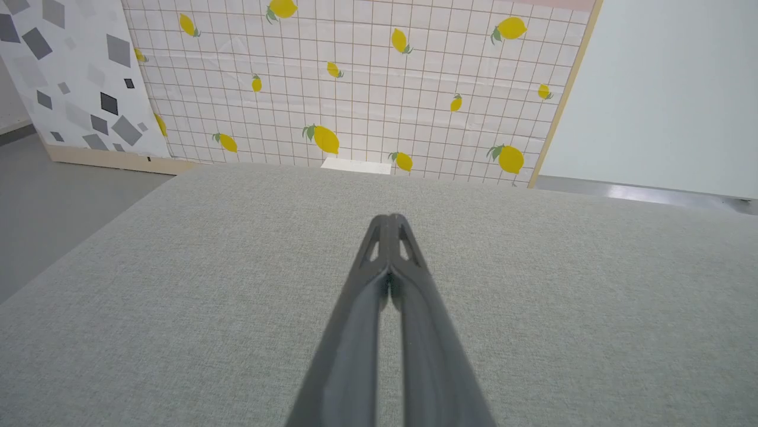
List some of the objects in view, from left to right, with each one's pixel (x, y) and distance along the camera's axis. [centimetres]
white board: [347, 165]; 93.8 cm
lemon print backdrop board: [474, 91]; 81.2 cm

